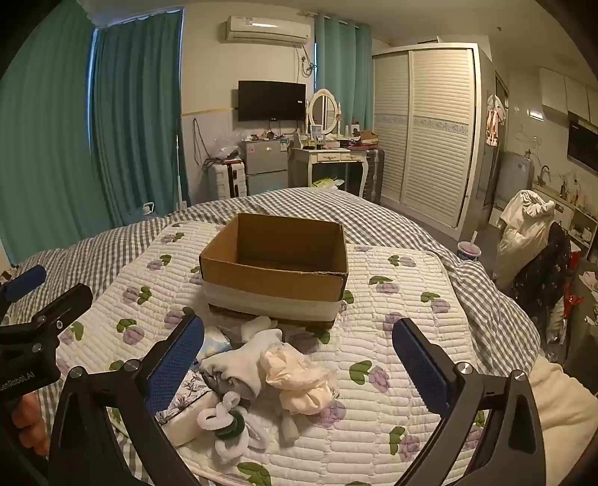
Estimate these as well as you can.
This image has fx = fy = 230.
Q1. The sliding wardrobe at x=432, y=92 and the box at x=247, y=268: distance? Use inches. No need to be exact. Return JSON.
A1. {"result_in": 100}

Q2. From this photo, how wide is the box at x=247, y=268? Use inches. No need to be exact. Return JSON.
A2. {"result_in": 8}

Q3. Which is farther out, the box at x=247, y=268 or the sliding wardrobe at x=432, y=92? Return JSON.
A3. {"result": "sliding wardrobe"}

